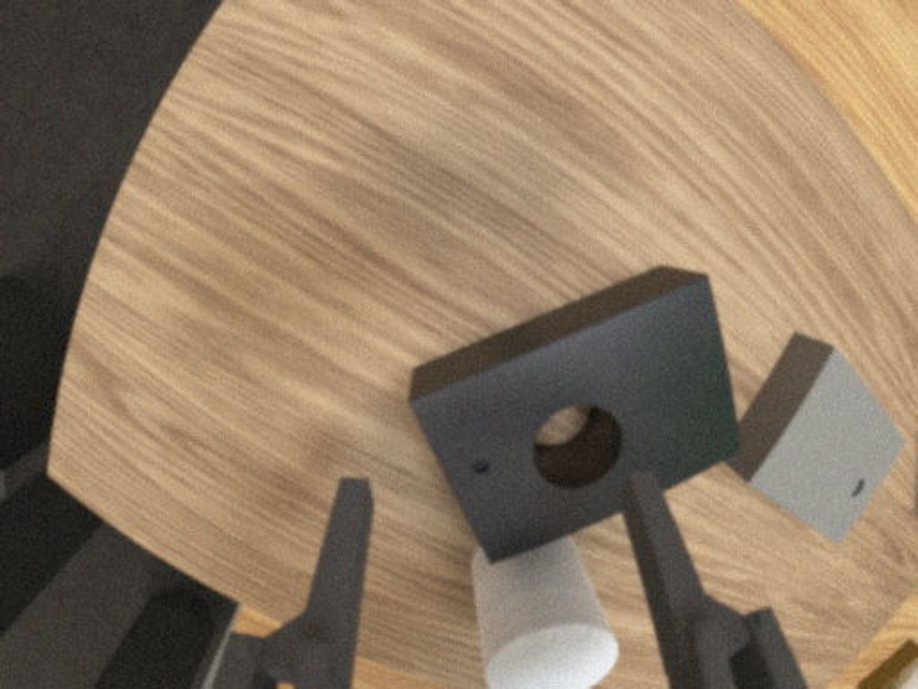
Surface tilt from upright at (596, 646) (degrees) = 90°
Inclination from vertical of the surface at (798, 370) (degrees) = 0°
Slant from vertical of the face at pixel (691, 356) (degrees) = 90°
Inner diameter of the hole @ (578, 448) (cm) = 3cm
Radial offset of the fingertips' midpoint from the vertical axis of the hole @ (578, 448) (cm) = 3cm
